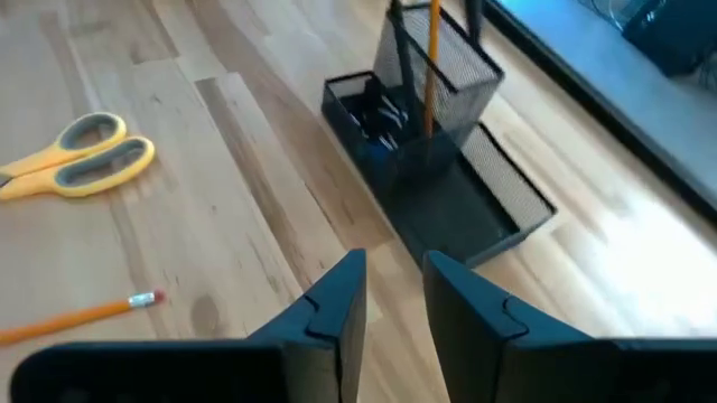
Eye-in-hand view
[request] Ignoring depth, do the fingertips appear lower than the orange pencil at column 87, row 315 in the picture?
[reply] no
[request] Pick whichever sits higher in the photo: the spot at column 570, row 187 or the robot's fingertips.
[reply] the spot at column 570, row 187
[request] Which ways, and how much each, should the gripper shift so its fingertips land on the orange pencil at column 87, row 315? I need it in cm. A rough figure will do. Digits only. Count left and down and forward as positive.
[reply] [+19, +9, +9]
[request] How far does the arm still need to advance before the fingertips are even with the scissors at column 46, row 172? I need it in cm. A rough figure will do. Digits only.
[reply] 16
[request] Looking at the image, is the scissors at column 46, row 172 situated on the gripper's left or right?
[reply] left
